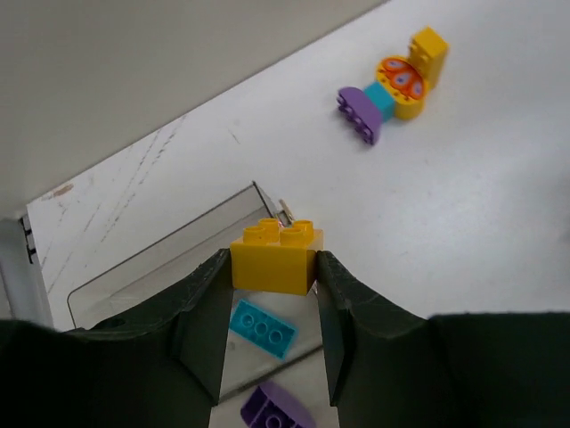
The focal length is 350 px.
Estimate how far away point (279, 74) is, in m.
0.424
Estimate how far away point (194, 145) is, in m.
0.426
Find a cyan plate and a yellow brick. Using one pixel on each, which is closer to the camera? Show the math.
Cyan plate: pixel (263, 328), depth ≈ 33.6 cm
Yellow brick: pixel (272, 254), depth ≈ 13.2 cm
Compare the depths: 13.2 < 33.6
Answer: yellow brick
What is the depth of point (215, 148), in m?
0.419
